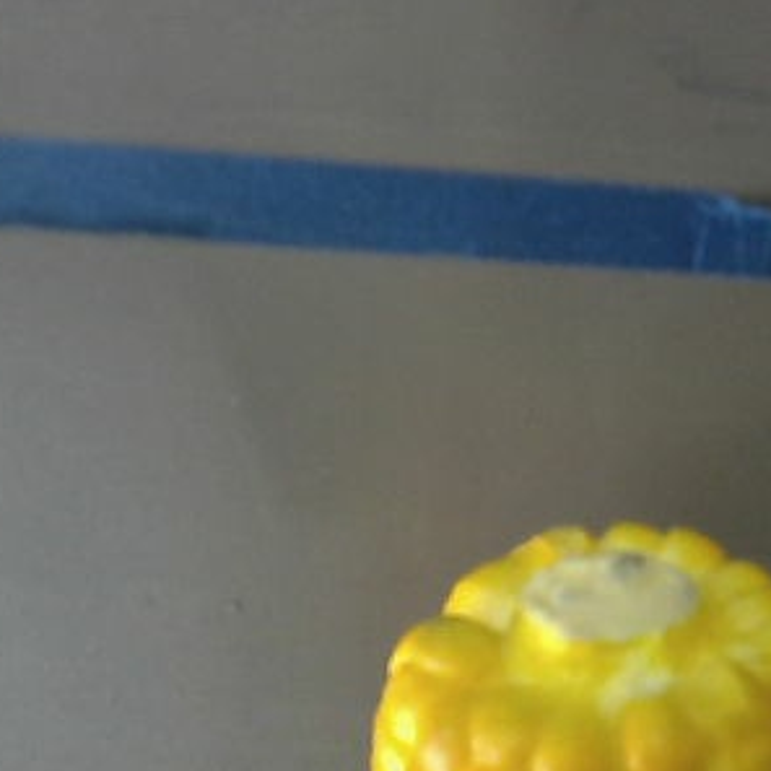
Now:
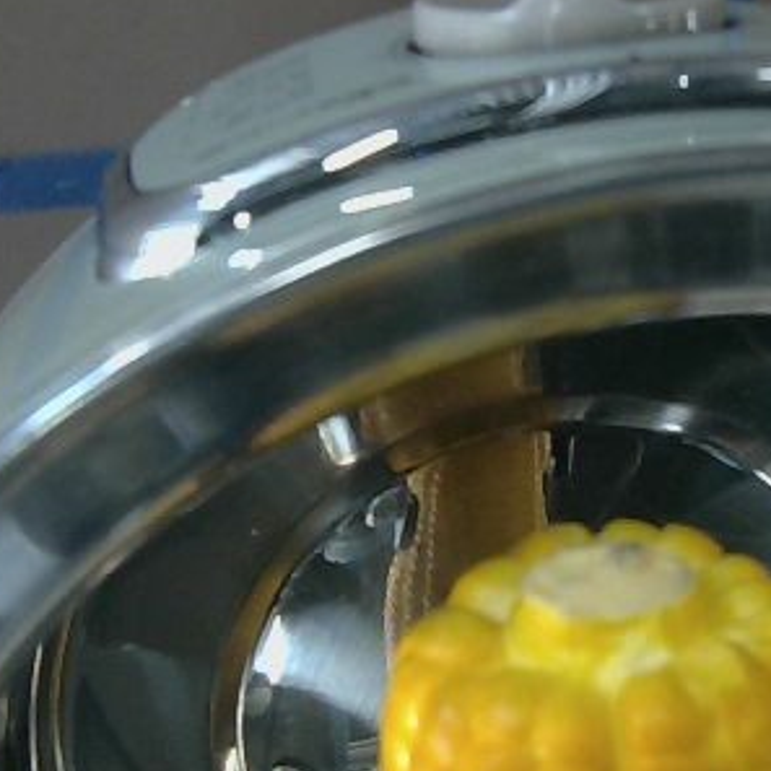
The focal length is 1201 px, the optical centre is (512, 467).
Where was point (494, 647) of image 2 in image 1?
moved
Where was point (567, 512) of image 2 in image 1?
out of view
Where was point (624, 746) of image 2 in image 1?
moved
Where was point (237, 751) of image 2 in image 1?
out of view
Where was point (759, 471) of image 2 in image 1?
out of view
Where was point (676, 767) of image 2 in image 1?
moved
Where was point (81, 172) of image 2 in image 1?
out of view
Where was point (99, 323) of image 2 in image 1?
out of view
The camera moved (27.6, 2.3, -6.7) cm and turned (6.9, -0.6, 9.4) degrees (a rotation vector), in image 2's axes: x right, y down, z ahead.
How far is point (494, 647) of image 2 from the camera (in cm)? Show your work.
In image 1: it moved, so can't triangulate
Depth ≈ 12.4 cm
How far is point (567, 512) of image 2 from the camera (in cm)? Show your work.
In image 1: out of view, so can't triangulate
Depth ≈ 20.5 cm
